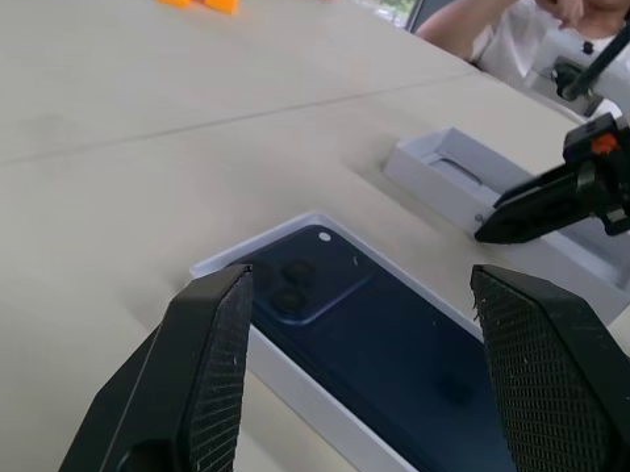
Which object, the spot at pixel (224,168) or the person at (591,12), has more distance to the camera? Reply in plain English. I think the person at (591,12).
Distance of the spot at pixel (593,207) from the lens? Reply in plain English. Depth: 276 mm.
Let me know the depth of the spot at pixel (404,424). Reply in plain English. 184 mm or so.
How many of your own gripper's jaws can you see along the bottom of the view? Two jaws.
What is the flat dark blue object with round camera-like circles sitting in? In a shallow white box.
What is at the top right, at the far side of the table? It is a person in a light-coloured top, only partly in view.
